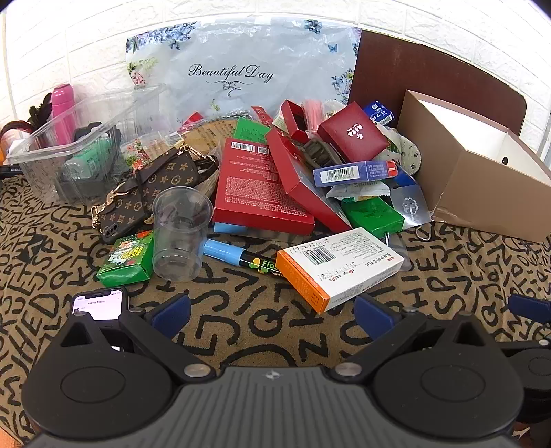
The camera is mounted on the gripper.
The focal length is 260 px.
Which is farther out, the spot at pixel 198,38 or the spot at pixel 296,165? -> It would be the spot at pixel 198,38.
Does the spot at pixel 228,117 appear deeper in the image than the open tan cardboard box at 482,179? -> yes
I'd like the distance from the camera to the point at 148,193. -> Approximately 0.267 m.
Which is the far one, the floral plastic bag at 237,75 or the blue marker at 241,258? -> The floral plastic bag, it's more distant.
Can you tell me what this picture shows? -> A black robot gripper hovers over a leopard-print cloth covered with a jumble of boxes, packets, a translucent cup, a clear basket, a printed bag and an open cardboard box.
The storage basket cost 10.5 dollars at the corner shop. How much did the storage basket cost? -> 10.5 dollars
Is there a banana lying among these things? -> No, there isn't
